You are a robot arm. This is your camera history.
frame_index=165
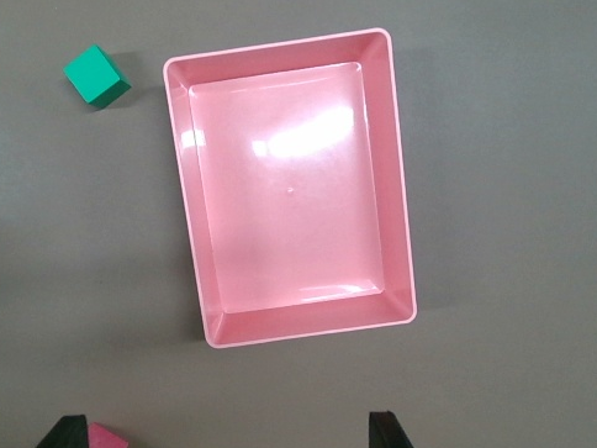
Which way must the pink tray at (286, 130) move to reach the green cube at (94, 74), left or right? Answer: left
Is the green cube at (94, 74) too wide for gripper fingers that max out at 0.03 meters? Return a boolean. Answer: true
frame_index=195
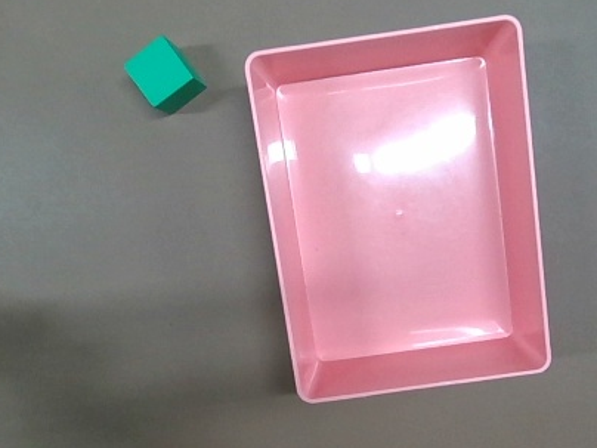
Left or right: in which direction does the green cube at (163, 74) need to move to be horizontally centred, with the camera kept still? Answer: right
